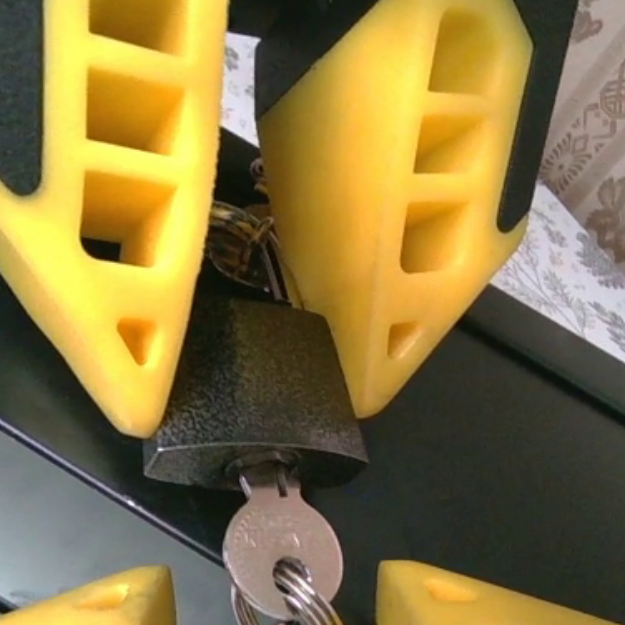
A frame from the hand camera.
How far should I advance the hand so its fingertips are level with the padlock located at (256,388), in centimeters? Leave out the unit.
1.0

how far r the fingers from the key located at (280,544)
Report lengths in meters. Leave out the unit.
0.013

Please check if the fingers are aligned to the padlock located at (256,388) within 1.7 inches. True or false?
true

